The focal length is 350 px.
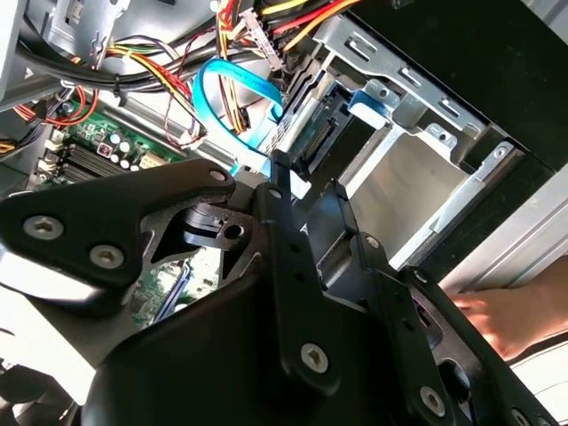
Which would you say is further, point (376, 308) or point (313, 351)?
point (376, 308)

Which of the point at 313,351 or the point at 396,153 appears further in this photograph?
the point at 396,153

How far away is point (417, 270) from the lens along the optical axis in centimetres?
12.4

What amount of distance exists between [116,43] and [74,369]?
0.254 m

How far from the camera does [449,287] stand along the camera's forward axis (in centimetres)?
41.4

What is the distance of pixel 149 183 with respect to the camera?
92mm

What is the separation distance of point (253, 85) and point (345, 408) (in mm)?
162

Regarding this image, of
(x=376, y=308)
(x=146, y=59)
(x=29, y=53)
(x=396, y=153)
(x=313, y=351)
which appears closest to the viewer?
(x=313, y=351)

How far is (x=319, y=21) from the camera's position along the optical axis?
120mm

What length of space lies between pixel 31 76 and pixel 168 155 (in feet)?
0.358

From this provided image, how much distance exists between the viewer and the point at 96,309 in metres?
0.065

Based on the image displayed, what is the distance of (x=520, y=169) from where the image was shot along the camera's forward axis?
151mm

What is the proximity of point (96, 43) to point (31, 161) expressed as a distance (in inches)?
6.03

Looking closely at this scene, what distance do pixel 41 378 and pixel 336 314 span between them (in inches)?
13.55

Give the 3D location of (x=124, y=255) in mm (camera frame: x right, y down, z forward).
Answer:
(-32, 9, 70)

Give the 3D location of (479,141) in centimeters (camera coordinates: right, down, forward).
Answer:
(8.5, -3.0, 15.0)

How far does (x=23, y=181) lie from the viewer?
0.312m

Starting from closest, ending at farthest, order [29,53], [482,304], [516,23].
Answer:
1. [516,23]
2. [29,53]
3. [482,304]

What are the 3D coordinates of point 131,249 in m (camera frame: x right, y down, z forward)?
(-0.031, 0.008, 0.072)

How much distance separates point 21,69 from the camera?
21.3 cm

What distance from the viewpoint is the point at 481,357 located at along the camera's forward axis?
93mm

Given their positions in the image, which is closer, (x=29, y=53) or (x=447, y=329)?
(x=447, y=329)

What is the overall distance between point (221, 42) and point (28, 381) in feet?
1.067
